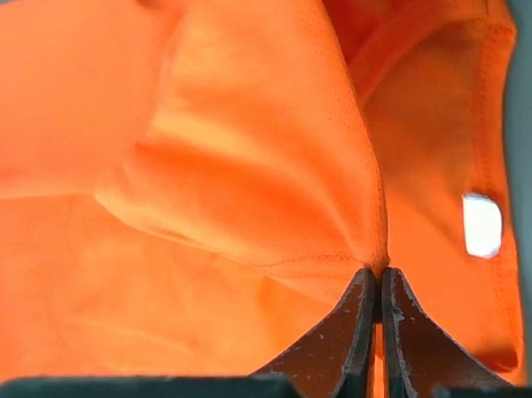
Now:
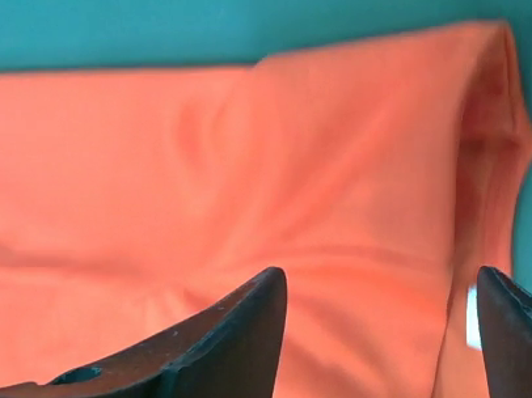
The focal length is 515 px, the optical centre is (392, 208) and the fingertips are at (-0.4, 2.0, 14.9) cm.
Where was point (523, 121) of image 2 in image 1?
[498, 5]
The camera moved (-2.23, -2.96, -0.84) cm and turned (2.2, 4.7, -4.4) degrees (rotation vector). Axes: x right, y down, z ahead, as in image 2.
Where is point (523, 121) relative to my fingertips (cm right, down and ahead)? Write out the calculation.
Match in image 1: (498, 5)
Lens distortion: small
With the camera's turn undone = (498, 5) rotated by (-2.2, -4.7, 4.4) degrees = (467, 37)
Disparity in y = 37 - 121 = -84 px
Pixels from centre = 37 - 208 = -171 px
Depth = (focal length · move down - pixels from centre · move ahead) / disparity = (515 · (-2.96) - (-171) · (-0.84)) / (-84) = (-1524.4 - 143.64) / (-84) = -1668.04 / (-84) = 19.9 cm
Right of the camera = (x - centre x) · depth / focal length = (523 - 392) · 19.9 / 515 = 5.1 cm
Down from the camera = (y - centre y) · depth / focal length = (121 - 208) · 19.9 / 515 = -3.4 cm
Offset = (right, down, depth) - fingertips = (5.1, -3.4, 19.9) - (-0.4, 2.0, 14.9) = (5.5, -5.4, 5.0) cm
If I closed now, would that point be between the fingertips? no
